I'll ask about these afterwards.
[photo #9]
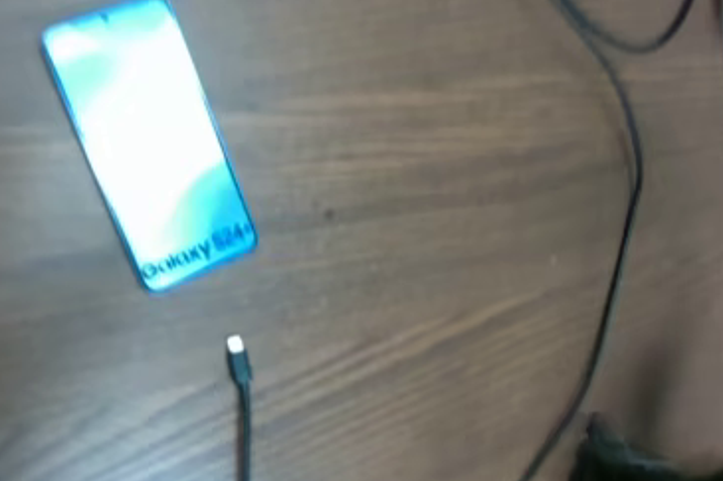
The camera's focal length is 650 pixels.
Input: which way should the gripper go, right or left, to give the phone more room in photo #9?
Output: Right
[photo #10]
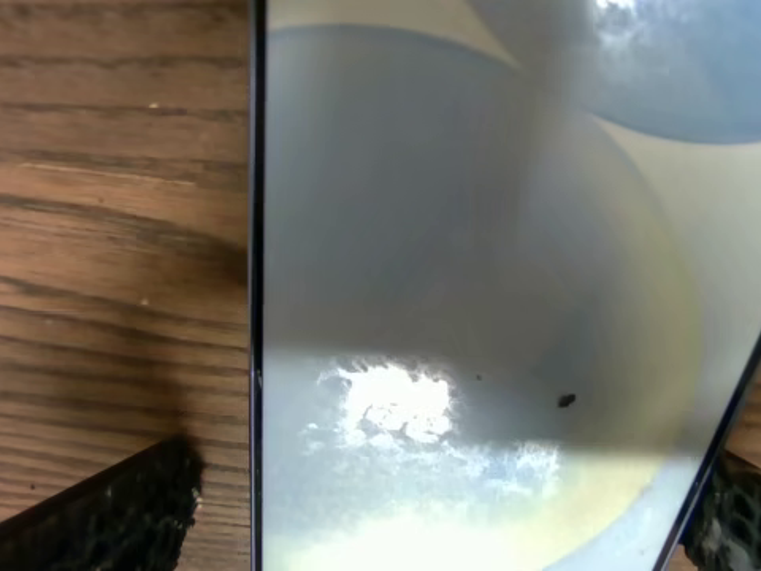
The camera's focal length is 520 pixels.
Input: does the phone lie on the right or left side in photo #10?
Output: Right
